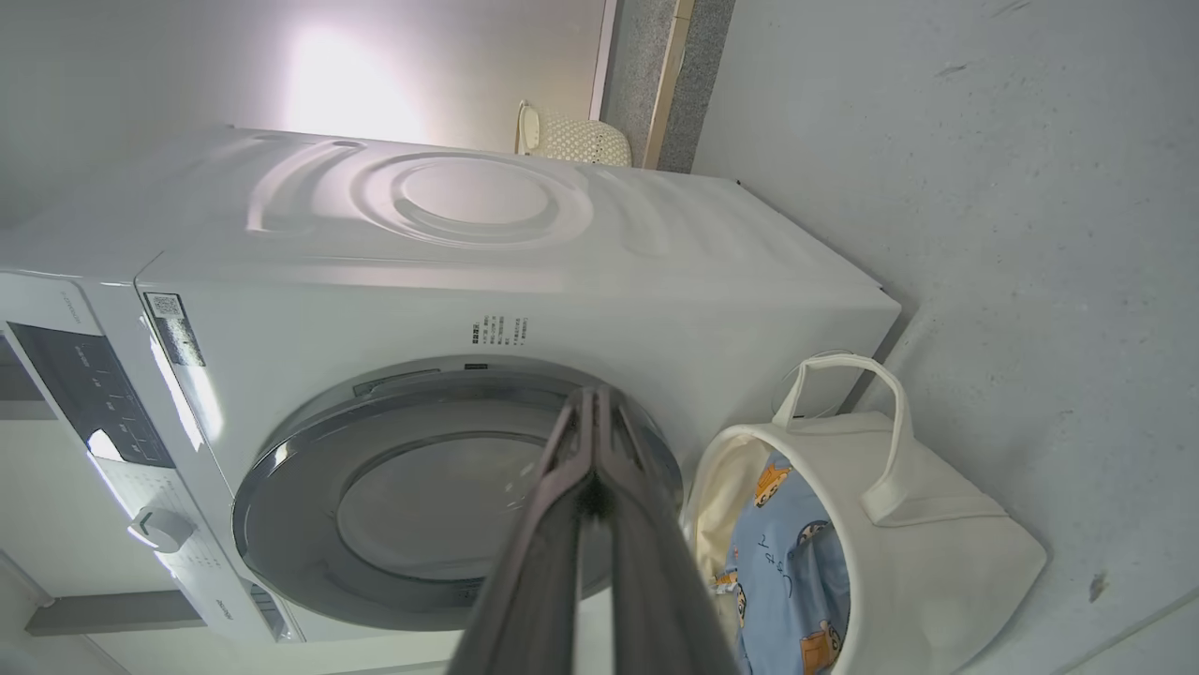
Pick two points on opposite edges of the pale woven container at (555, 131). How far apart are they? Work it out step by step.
True span: about 24.6 cm
Opposite edges: (516, 127), (627, 140)
Span in pixels = sqrt((627 - 516)^2 + (140 - 127)^2) = 112 px
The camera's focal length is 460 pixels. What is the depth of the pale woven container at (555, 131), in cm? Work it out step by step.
Distance from the camera = focal length * true span / span in pixels = 460 * 24.6 / 112 = 101.0 cm
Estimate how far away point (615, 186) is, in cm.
66.1
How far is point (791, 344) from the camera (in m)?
0.491
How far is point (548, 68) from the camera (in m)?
1.161
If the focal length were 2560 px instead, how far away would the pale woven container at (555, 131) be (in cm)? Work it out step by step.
Distance from the camera = focal length * true span / span in pixels = 2560 * 24.6 / 112 = 562.3 cm
